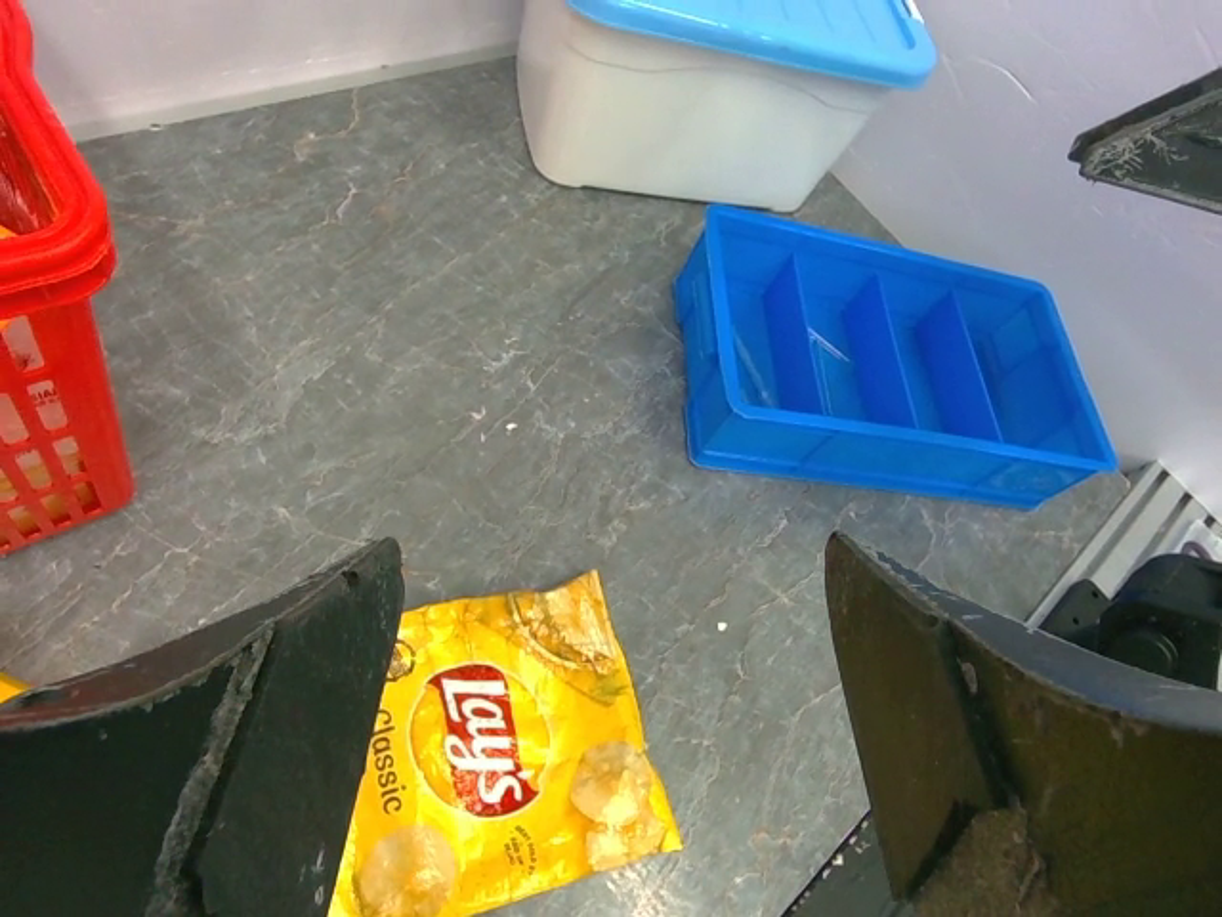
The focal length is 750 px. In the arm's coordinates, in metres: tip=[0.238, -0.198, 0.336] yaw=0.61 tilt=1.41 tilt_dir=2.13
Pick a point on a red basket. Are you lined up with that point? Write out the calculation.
Red basket: at (65, 472)
Going straight down, the gripper lands at: (454, 779)
Offset right in the image ~ -0.208 m
Offset up in the image ~ 0.122 m
Image right, in the arm's axes = (cos(yaw), sin(yaw)) = (cos(0.61), sin(0.61)) = (0.820, 0.573)
Image up, in the arm's axes = (-sin(yaw), cos(yaw)) = (-0.573, 0.820)
Move = offset right * image right + offset up * image up = -0.208 * (0.820, 0.573) + 0.122 * (-0.573, 0.820) = (-0.240, -0.019) m
Goal = tip + move = (0.238, -0.198) + (-0.240, -0.019) = (-0.002, -0.217) m
Length of the move = sqrt((-0.240)**2 + (-0.019)**2) = 0.241 m
Lined up (within 0.02 m)? 0.241 >= 0.02, so no
